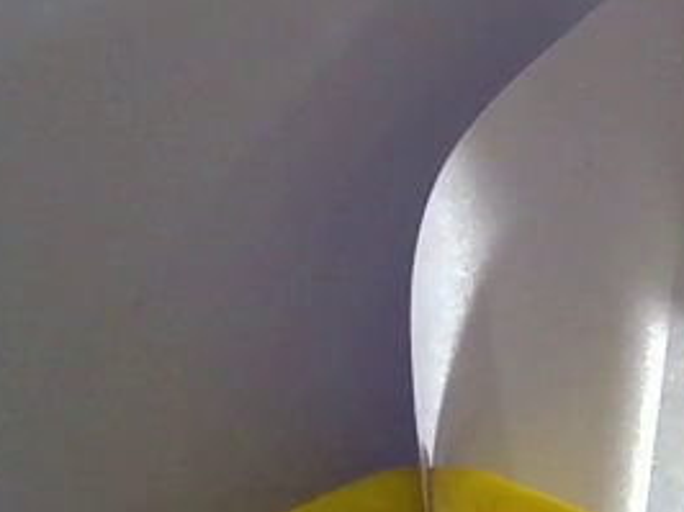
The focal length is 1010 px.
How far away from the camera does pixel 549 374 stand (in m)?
0.108

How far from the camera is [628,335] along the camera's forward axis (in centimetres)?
11.2

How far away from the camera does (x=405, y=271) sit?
0.321ft

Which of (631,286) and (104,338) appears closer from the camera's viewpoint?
(104,338)

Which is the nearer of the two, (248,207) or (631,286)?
(248,207)

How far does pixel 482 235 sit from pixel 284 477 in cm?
3.0

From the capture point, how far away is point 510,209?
10.2cm

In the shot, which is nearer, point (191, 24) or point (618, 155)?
point (191, 24)

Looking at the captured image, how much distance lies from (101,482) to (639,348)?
0.059m

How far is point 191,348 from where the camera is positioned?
9.0cm

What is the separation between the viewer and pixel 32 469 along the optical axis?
0.280ft

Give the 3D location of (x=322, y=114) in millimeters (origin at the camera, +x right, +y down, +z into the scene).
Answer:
(-2, -13, 92)

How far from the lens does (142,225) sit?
0.086 metres

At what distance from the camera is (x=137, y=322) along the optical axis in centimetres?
8.7

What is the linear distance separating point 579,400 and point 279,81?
4.9 cm

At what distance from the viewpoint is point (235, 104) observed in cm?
8.8

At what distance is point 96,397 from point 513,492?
3.5 centimetres

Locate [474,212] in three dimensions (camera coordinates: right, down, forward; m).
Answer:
(0.013, -0.004, 0.101)

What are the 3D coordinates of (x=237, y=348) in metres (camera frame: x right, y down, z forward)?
(-0.009, 0.008, 0.092)

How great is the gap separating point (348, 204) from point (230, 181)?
0.039ft
